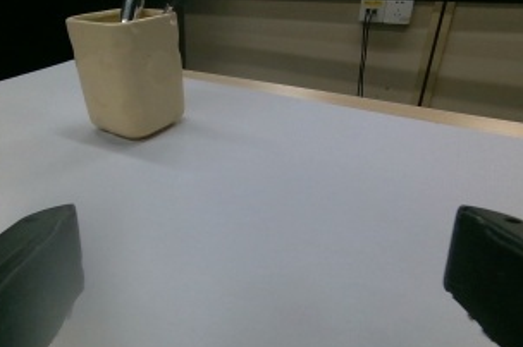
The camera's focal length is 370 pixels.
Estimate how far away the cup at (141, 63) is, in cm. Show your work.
Physical size ≈ 9.8 cm
Opposite edges: (79, 79), (179, 54)
Size in pixels = √((179 - 79)² + (79 - 54)²) = 103 px
Distance = focal length · physical size / size in pixels = 370 · 9.8 / 103 = 35.2 cm
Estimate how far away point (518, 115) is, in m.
1.248
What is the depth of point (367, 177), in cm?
29.5
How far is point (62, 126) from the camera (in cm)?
41.0
